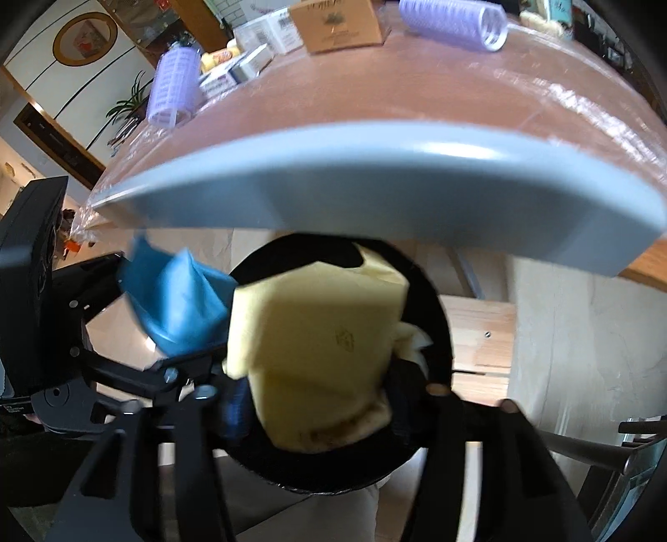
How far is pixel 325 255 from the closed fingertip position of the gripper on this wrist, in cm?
11.7

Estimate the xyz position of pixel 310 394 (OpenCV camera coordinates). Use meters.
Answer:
(-0.004, 0.041, 0.087)

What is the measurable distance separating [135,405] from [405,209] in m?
0.10

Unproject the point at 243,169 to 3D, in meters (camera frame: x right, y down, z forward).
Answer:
(-0.023, -0.032, 0.067)

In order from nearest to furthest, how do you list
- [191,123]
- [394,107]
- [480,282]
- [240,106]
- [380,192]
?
[380,192] → [394,107] → [240,106] → [191,123] → [480,282]

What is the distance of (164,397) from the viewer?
0.290ft

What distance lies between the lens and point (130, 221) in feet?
0.46

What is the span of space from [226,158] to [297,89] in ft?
0.31

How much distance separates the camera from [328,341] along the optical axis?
3.57 inches

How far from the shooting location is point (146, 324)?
119 millimetres

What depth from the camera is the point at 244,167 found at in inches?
2.62

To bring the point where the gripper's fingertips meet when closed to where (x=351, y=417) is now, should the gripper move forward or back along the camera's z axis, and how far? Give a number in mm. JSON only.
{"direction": "back", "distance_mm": 40}

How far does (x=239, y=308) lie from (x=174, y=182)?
0.06m

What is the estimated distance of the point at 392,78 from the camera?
9.9 cm

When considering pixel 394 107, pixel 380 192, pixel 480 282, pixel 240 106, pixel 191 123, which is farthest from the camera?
pixel 480 282

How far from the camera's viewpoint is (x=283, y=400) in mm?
86

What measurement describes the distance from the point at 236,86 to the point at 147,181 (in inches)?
5.04

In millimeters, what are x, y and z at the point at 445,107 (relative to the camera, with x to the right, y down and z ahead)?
(51, -71, 79)

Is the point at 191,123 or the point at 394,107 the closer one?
the point at 394,107

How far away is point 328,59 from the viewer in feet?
0.43

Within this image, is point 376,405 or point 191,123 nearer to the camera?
point 376,405

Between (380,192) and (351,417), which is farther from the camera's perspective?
(351,417)

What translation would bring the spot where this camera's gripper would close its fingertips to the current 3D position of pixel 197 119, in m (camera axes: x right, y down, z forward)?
(-0.101, -0.166, 0.029)

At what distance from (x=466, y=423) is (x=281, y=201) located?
3.67 inches

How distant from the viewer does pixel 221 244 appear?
518mm

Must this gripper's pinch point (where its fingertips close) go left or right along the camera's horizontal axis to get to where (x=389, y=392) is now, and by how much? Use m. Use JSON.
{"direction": "right", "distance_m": 0.023}

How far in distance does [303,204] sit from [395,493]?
91.5cm
